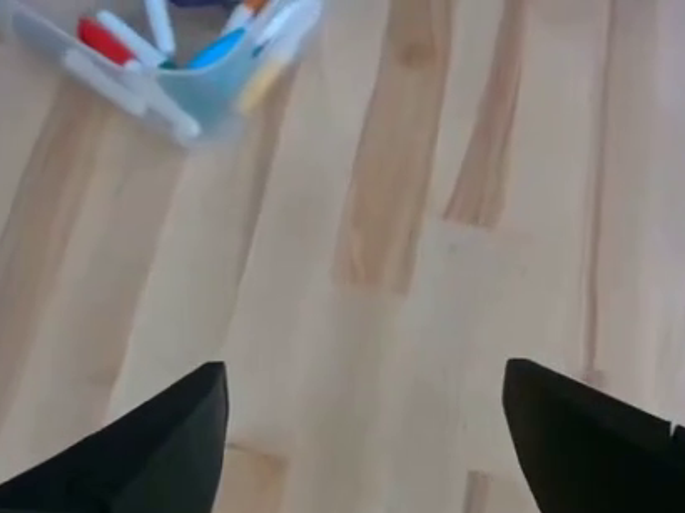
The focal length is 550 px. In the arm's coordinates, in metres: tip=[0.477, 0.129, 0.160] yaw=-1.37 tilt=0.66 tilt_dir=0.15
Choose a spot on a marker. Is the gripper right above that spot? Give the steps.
Marker: at (151, 57)
Where the gripper would land: (335, 435)
Gap right in the image ≈ -0.100 m
Gap up in the image ≈ 0.194 m
Image right, in the arm's axes = (cos(yaw), sin(yaw)) = (cos(-1.37), sin(-1.37)) = (0.199, -0.980)
Image up, in the arm's axes = (-sin(yaw), cos(yaw)) = (0.980, 0.199)
Move = gap right × image right + gap up × image up = -0.100 × (0.199, -0.980) + 0.194 × (0.980, 0.199) = (0.170, 0.137) m
Target = tip + move = (0.477, 0.129) + (0.170, 0.137) = (0.647, 0.266) m
Distance to move = √(0.170² + 0.137²) = 0.218 m
Lined up (within 0.02 m)? 0.218 ≥ 0.02, so no
